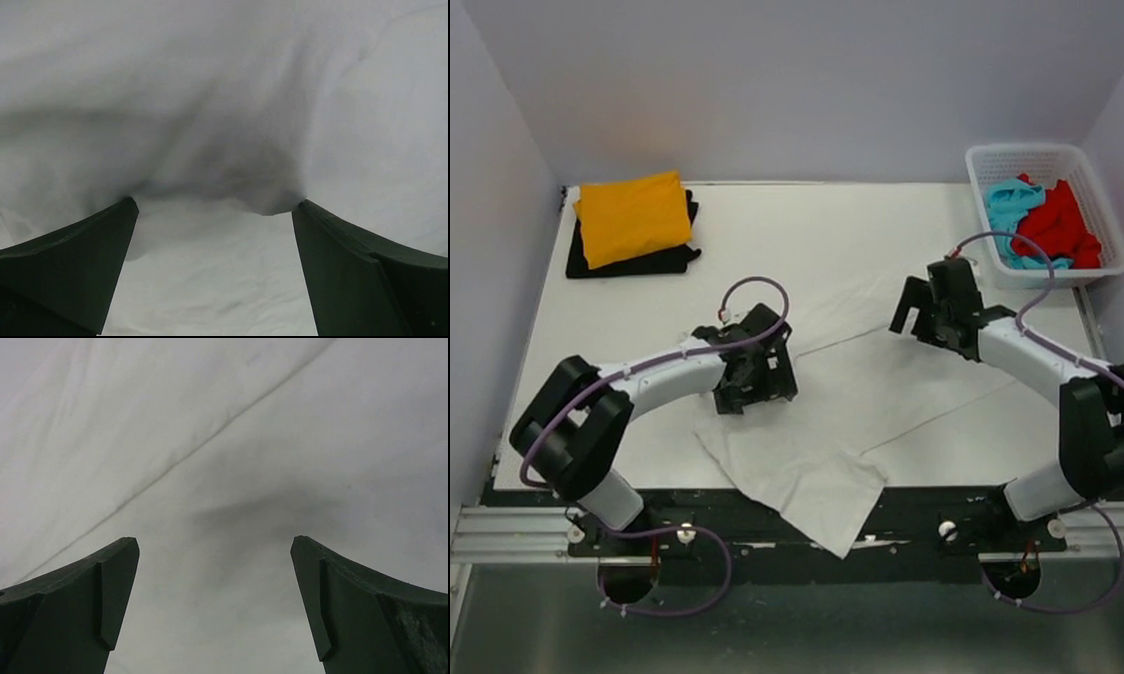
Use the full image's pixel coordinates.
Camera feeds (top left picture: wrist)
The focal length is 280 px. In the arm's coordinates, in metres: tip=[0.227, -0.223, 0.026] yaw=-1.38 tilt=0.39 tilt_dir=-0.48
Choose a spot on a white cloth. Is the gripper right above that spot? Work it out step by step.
White cloth: at (210, 105)
Where the gripper would land: (209, 193)
Gap right in the image ≈ 0.001 m
Gap up in the image ≈ 0.053 m
Image right, in the arm's axes = (cos(yaw), sin(yaw)) = (cos(-1.38), sin(-1.38)) = (0.190, -0.982)
Image up, in the arm's axes = (-sin(yaw), cos(yaw)) = (0.982, 0.190)
Move = gap right × image right + gap up × image up = 0.001 × (0.190, -0.982) + 0.053 × (0.982, 0.190) = (0.052, 0.009) m
Goal = tip + move = (0.227, -0.223) + (0.052, 0.009) = (0.279, -0.214) m
Length of the move = √(0.052² + 0.009²) = 0.053 m
Lined up (within 0.02 m)? 0.053 ≥ 0.02, so no
